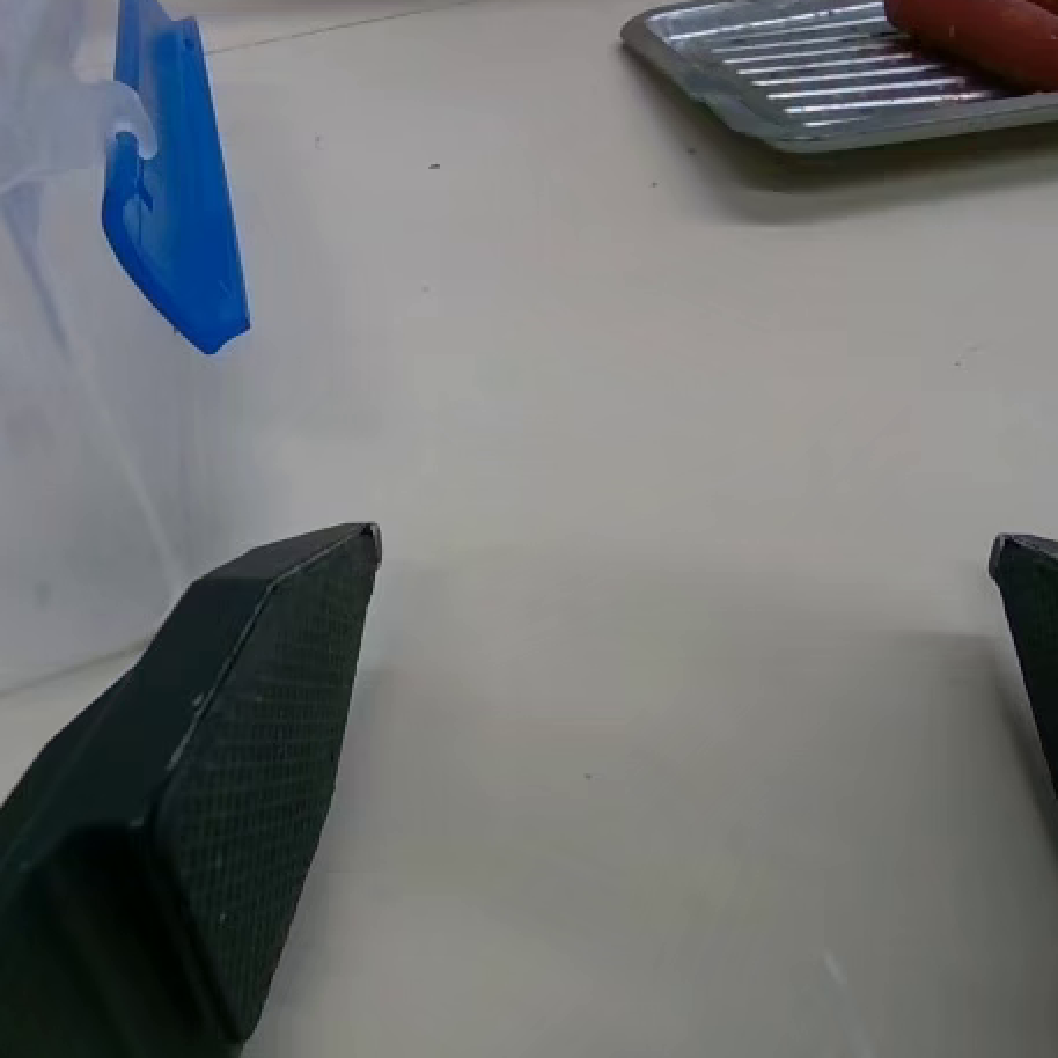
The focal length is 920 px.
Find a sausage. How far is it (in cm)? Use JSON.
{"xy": [982, 26], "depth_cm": 22.8}
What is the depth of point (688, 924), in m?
0.085
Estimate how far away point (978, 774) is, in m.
0.094
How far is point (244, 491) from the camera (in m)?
0.129
